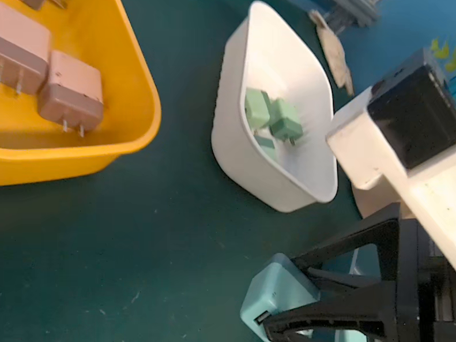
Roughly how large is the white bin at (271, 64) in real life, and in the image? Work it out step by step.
Physical size ~ 25.4 cm
Edge pixels: (264, 3), (277, 209)
Size in pixels = sqrt((277 - 264)**2 + (209 - 3)**2) = 206 px
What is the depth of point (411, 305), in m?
0.172
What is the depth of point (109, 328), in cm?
27.2
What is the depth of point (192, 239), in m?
0.349
